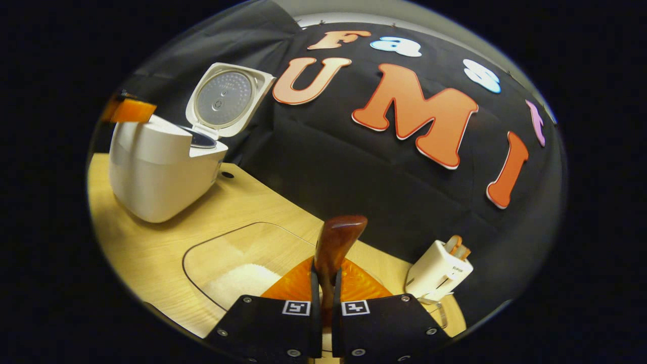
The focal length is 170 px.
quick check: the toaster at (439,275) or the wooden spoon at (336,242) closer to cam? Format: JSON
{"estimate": "wooden spoon"}
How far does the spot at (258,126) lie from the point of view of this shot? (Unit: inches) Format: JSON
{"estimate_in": 22.6}
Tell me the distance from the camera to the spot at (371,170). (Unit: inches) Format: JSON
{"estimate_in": 17.8}
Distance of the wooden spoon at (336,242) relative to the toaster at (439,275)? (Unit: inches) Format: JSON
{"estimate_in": 13.3}
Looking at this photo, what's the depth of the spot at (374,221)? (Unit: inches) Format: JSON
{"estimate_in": 19.1}
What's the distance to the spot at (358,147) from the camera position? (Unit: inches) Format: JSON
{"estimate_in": 17.8}
